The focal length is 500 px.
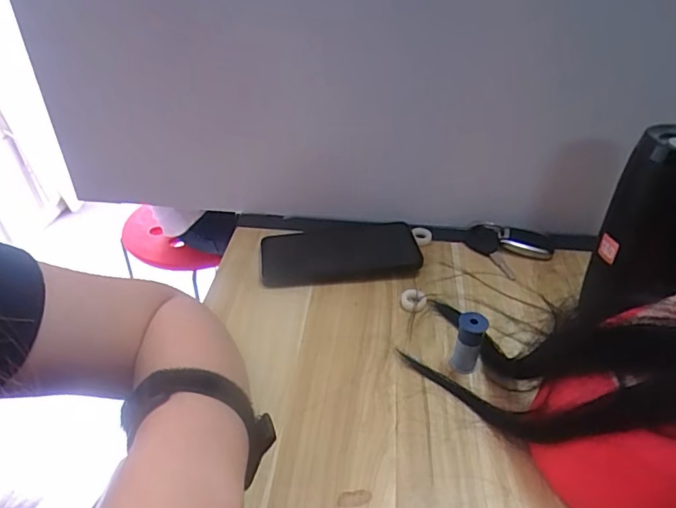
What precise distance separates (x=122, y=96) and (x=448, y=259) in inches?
14.13

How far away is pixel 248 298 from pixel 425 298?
0.168 m

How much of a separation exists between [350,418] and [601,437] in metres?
0.165

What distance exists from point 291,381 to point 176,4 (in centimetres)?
27.6

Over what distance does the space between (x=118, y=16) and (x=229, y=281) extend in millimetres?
242

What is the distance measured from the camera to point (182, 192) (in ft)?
1.898

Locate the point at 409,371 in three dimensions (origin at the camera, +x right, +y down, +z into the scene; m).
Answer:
(0.058, 0.096, 0.405)

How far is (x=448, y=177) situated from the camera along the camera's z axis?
479 millimetres

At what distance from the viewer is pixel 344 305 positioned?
46.4 centimetres

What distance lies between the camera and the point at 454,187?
1.631 ft

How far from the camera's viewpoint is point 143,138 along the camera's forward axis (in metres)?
0.513

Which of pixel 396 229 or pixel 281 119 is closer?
pixel 281 119

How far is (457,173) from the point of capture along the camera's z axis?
47.0 centimetres

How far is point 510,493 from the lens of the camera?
325 mm

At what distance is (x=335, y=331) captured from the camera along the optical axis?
43.6 centimetres

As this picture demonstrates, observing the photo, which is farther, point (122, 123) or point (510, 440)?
point (122, 123)

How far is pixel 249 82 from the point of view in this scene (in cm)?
34.6

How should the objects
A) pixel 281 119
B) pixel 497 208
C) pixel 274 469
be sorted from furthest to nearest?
pixel 497 208 > pixel 281 119 > pixel 274 469

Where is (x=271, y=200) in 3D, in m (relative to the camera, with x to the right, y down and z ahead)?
(-0.075, -0.061, 0.562)

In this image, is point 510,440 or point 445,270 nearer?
point 510,440

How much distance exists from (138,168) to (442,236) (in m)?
0.350

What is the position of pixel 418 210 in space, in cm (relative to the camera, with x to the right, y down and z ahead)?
(8.8, -4.8, 54.4)

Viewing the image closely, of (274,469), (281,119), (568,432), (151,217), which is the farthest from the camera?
(151,217)
